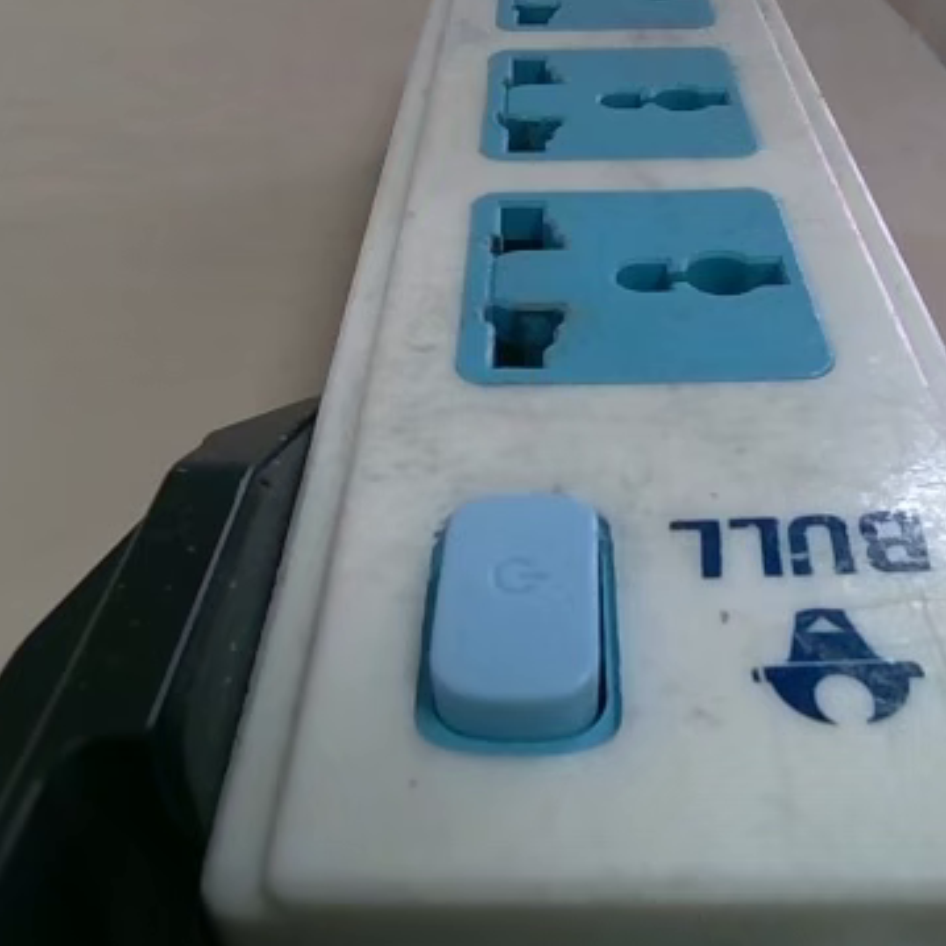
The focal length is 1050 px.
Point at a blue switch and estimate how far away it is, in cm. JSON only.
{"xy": [523, 620], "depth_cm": 6.6}
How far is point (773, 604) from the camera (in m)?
0.071
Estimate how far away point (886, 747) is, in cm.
6.3
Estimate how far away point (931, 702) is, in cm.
6.5
